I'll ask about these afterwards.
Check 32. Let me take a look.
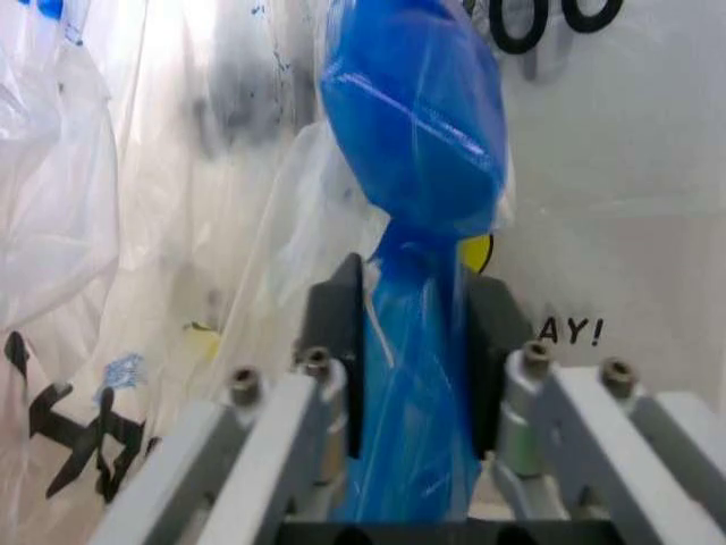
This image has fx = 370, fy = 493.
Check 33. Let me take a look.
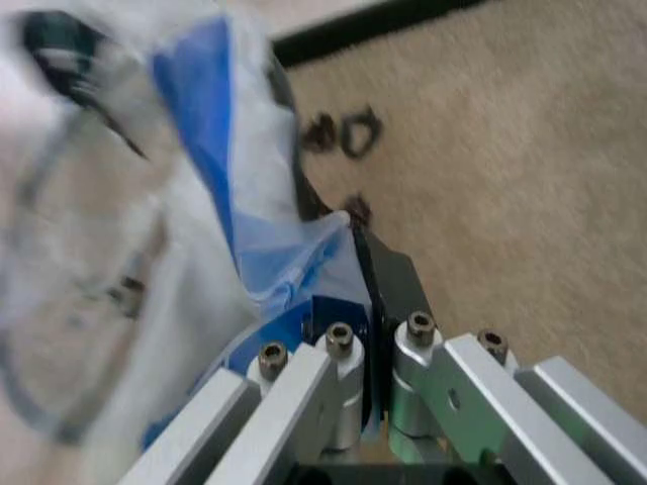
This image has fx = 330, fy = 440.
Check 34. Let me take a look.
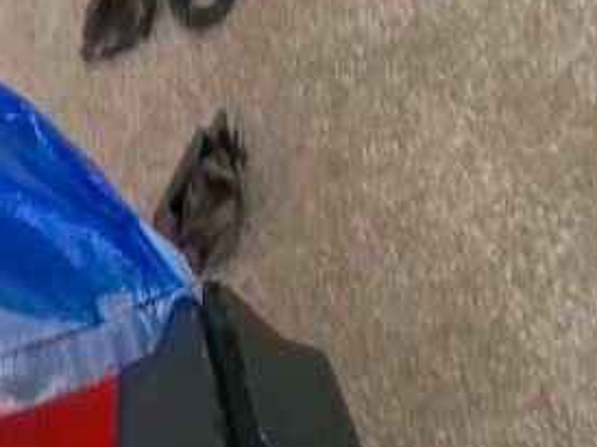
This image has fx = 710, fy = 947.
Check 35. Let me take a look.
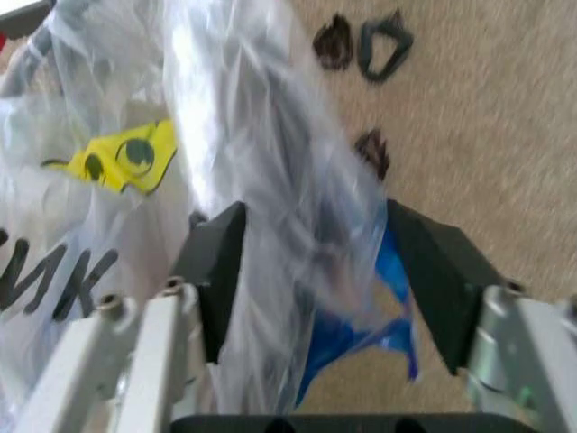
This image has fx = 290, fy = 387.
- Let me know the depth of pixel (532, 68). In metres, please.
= 0.31
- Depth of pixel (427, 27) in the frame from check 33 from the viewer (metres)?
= 0.54
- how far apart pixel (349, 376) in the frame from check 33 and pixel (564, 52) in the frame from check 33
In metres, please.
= 0.54
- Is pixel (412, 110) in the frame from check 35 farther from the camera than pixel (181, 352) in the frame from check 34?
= yes
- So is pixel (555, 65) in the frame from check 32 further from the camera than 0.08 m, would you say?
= yes
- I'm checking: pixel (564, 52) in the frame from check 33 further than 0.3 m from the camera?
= yes
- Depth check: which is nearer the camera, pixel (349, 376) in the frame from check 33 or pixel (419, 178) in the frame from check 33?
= pixel (349, 376) in the frame from check 33
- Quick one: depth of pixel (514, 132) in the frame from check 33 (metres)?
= 0.44
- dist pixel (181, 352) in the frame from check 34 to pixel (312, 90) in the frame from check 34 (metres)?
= 0.23
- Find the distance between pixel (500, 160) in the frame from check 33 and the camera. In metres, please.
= 0.43
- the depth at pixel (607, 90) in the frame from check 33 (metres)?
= 0.42
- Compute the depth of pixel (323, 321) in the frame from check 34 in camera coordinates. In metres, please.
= 0.29
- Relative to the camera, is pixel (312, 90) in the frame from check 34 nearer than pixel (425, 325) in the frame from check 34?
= no
